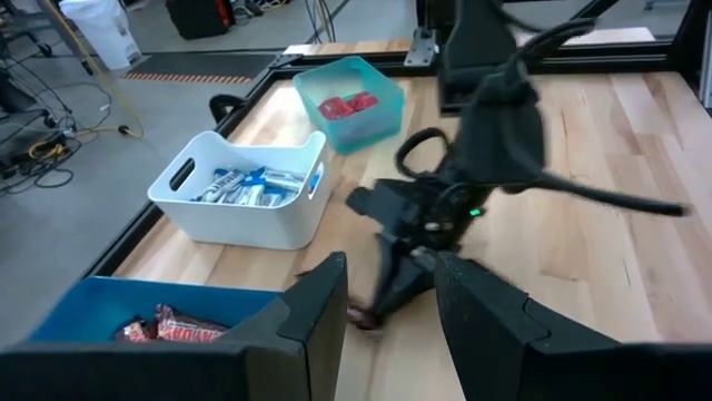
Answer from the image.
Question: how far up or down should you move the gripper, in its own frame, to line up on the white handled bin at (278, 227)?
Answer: Down: 4.1 inches.

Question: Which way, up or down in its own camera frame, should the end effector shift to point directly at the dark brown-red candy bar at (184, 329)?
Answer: down

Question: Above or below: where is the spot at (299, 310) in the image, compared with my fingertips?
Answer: Below.

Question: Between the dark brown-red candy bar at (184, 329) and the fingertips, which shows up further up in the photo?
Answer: The fingertips.

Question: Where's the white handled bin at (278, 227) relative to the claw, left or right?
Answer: left

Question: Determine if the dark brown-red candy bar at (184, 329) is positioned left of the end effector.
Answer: Yes.

